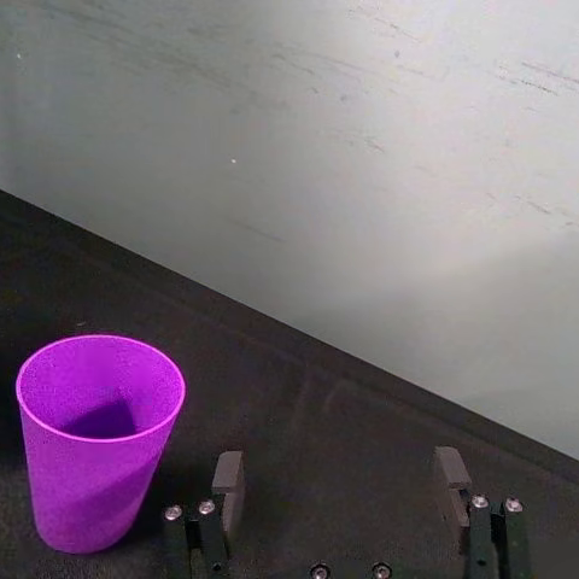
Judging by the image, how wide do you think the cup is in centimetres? 6 cm.
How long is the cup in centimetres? 10 cm.
